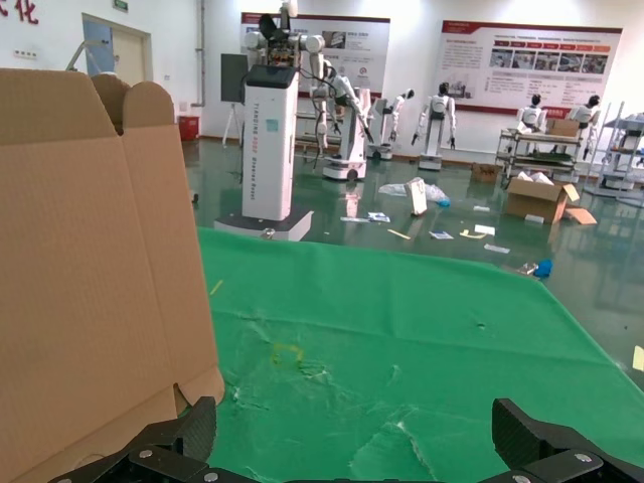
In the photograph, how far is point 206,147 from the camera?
214.74 inches

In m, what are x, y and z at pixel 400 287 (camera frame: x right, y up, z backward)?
(0.129, -0.073, -0.665)

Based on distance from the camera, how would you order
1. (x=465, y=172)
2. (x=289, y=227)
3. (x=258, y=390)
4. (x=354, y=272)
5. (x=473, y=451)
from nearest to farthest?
(x=473, y=451)
(x=258, y=390)
(x=354, y=272)
(x=289, y=227)
(x=465, y=172)

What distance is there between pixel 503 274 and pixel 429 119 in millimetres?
4867

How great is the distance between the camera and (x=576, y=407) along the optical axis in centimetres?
41.8

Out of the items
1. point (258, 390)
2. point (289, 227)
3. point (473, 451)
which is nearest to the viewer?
point (473, 451)

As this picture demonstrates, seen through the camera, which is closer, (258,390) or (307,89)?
(258,390)

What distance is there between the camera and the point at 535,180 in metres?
3.746

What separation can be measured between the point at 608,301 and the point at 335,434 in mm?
2463

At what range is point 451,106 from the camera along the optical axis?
493.0 cm

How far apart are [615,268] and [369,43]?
160.64 inches

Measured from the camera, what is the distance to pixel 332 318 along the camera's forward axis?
55.6 centimetres

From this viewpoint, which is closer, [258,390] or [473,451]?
[473,451]

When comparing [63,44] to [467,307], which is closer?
[467,307]

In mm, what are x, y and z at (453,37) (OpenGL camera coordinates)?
(1686, 2694, -5106)

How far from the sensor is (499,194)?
15.077ft

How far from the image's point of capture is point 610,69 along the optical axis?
4.832m

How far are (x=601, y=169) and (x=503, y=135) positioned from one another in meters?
1.192

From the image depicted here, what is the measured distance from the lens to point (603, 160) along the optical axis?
4649mm

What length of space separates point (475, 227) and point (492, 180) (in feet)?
6.850

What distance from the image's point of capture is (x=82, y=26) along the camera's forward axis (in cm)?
410.1

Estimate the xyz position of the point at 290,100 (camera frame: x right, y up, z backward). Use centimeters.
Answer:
(-20.3, 86.2, -236.0)

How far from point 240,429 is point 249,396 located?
42 millimetres
